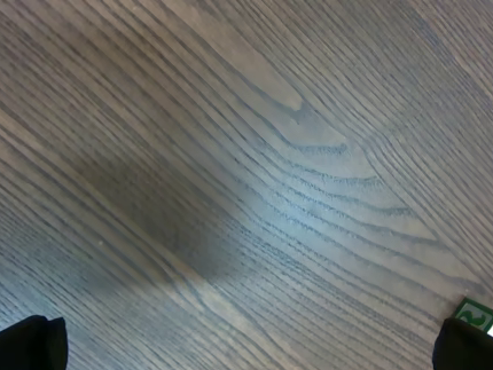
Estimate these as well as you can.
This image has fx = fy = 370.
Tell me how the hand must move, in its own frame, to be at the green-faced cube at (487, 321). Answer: Right: 16.1 cm; down: 9.7 cm; forward: 10.9 cm
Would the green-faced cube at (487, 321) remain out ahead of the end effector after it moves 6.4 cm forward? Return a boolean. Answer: True
